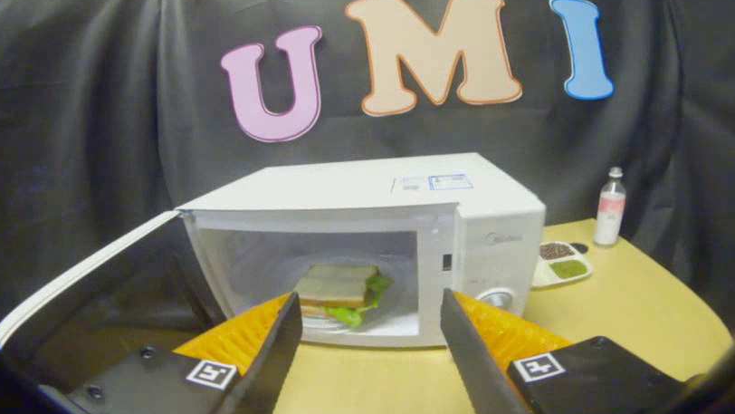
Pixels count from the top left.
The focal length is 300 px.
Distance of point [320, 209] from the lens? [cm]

29.0 cm

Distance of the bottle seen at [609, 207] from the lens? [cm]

44.7 cm

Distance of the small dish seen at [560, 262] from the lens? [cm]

47.1 cm

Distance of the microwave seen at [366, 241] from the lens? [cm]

54.7 cm

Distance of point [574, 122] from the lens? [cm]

52.7 cm

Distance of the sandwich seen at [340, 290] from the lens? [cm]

41.9 cm

